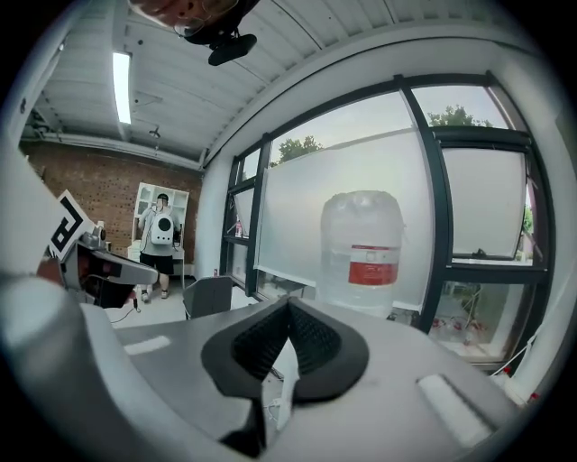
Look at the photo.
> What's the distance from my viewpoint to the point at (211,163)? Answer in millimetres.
2473 millimetres.
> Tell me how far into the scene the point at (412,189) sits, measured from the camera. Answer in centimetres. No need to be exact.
66 centimetres.
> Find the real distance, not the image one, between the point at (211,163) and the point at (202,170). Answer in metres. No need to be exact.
0.42 metres.
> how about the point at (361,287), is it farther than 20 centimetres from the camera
Yes.
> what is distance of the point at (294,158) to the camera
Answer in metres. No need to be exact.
1.39 metres.
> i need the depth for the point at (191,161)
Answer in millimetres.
2321 millimetres.
